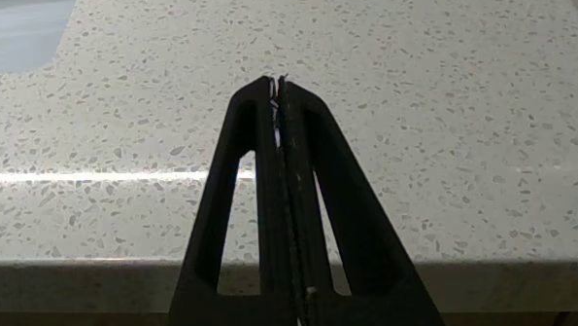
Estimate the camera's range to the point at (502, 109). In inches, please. 11.7 inches
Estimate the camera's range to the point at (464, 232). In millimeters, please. 251 millimeters
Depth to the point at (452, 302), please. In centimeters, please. 25.6 centimeters
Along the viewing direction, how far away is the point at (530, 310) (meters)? 0.261 meters
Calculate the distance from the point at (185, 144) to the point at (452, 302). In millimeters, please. 129 millimeters
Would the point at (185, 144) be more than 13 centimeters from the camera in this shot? yes
